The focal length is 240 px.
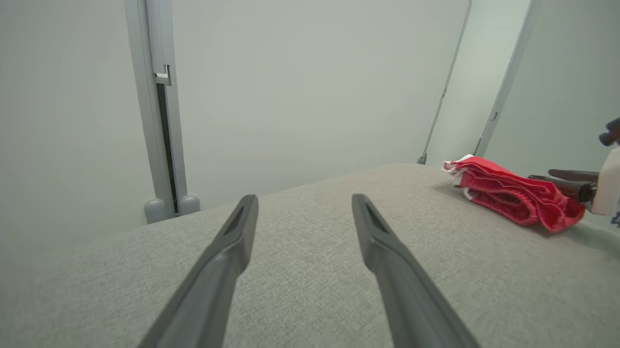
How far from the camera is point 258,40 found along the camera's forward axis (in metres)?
0.483

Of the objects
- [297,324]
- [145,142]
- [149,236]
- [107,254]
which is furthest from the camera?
[145,142]

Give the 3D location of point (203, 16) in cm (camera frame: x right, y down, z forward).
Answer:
(-18.7, -29.6, 40.8)

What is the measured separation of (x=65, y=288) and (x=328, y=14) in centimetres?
65.8

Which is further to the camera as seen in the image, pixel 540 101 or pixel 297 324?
pixel 540 101

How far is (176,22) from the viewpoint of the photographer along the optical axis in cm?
38.9

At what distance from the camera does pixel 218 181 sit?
555 mm

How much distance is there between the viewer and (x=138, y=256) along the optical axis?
0.204 m

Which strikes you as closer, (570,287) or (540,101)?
(570,287)

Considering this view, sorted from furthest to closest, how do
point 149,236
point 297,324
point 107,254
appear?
1. point 149,236
2. point 107,254
3. point 297,324

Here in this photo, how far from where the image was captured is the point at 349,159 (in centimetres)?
82.3

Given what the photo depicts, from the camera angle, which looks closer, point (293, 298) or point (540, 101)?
point (293, 298)

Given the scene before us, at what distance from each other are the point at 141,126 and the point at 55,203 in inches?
7.61

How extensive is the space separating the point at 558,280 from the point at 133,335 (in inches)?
14.19

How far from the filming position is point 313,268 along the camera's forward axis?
0.203 meters

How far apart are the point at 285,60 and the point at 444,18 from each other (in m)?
0.694

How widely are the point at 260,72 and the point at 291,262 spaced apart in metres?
0.445

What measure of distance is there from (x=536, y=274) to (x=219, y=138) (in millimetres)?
544

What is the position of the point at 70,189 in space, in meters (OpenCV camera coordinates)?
(-0.415, 0.008, 0.396)

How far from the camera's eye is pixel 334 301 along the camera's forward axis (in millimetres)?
173

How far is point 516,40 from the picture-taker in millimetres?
744

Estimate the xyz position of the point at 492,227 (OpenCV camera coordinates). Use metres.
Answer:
(0.238, 0.056, 0.304)

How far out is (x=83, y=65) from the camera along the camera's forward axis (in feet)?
1.138
